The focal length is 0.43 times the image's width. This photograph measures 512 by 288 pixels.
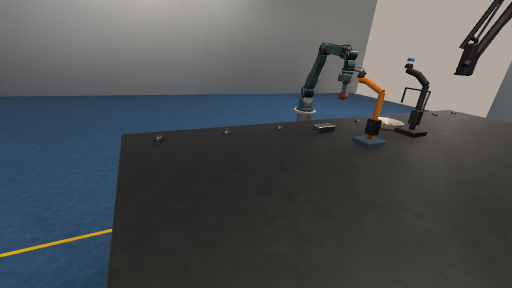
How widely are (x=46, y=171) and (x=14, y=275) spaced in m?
1.41

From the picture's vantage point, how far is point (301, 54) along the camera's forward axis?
8.10 meters

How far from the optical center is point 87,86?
573.2 centimetres

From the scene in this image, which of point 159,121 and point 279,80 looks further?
point 279,80

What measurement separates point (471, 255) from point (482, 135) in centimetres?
148.2

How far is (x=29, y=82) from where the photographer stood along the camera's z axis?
5.23 meters

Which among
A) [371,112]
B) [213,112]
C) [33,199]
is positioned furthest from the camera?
[371,112]

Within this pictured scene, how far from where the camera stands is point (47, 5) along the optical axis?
16.140 feet

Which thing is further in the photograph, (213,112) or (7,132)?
(213,112)

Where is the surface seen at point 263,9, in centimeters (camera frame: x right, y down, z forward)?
(22.6, -405.2, 695.7)

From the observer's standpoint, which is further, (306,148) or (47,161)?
(47,161)

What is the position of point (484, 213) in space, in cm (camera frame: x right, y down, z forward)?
(71.3, 21.7, 72.1)

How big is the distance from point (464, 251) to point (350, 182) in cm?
34.4

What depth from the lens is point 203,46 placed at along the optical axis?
658.6cm

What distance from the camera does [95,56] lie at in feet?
18.34

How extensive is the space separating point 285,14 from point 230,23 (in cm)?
189.1

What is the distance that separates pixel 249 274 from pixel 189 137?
2.629 feet

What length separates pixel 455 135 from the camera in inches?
60.02

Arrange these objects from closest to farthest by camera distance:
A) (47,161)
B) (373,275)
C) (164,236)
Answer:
(373,275) < (164,236) < (47,161)

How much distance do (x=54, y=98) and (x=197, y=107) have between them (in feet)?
10.61

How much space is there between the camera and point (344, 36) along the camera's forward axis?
8.64 meters

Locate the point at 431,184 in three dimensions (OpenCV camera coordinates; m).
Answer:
(0.662, 0.153, 0.871)

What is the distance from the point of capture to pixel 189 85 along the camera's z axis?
22.320 ft
